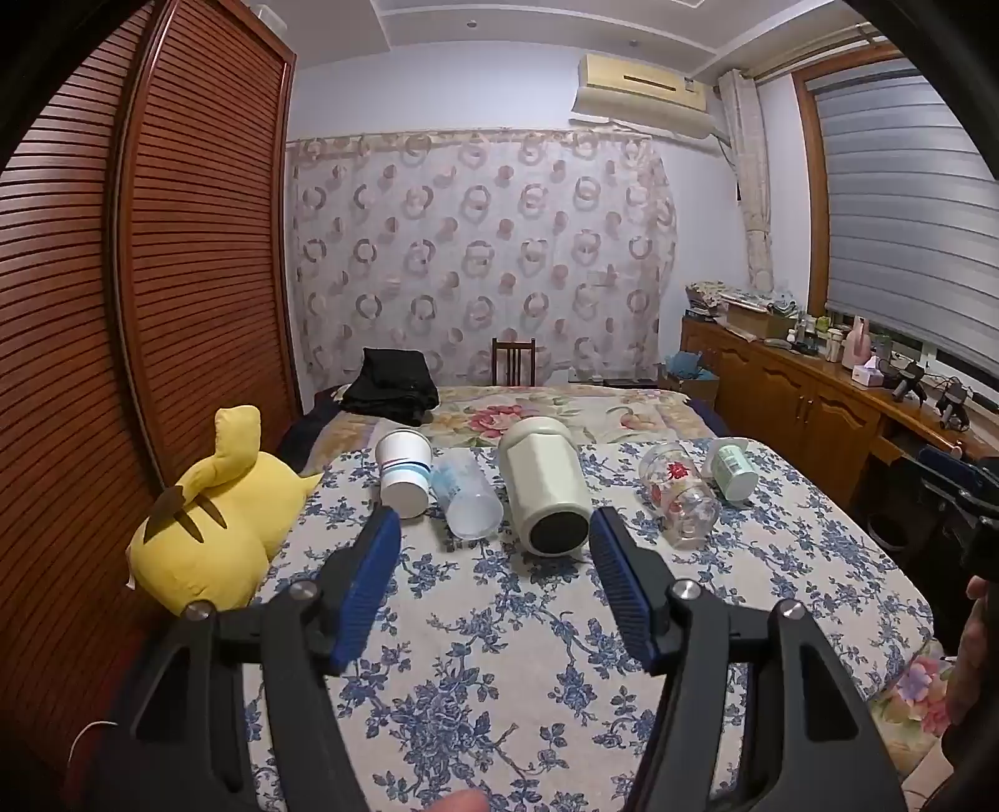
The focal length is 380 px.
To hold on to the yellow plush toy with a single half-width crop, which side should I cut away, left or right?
right
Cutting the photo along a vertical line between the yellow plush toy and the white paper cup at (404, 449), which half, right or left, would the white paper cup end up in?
right
